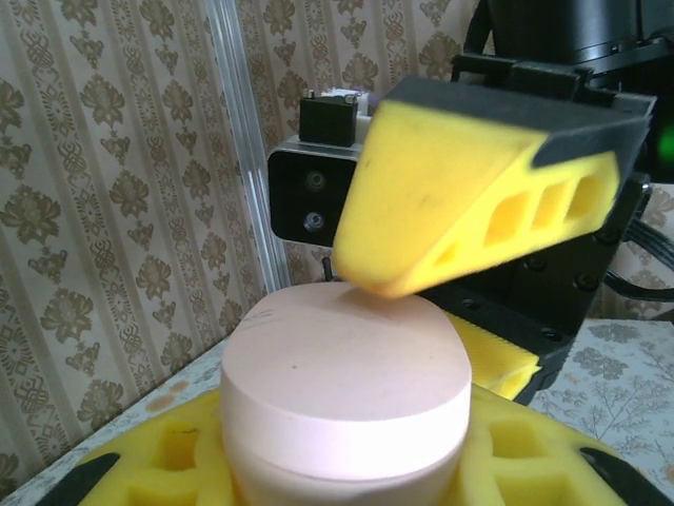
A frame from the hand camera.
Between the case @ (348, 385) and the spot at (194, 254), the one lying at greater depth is the spot at (194, 254).
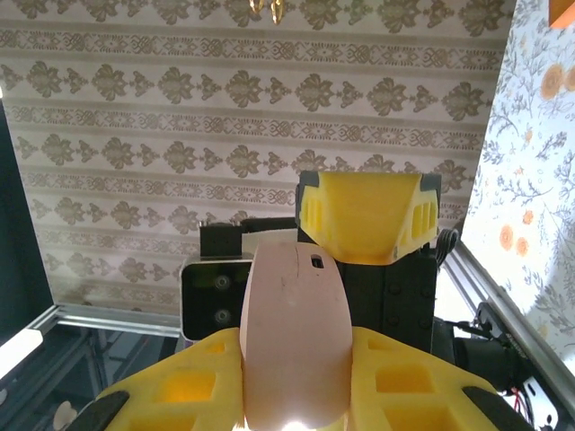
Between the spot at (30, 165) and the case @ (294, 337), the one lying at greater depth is the spot at (30, 165).
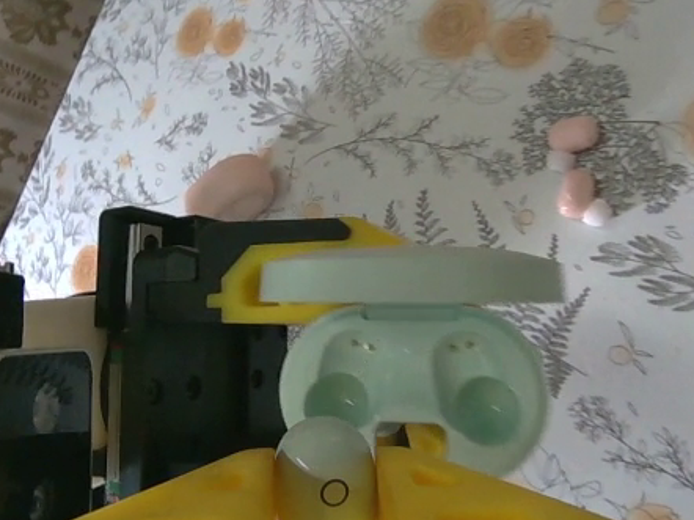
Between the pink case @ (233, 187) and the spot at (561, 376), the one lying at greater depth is the pink case @ (233, 187).
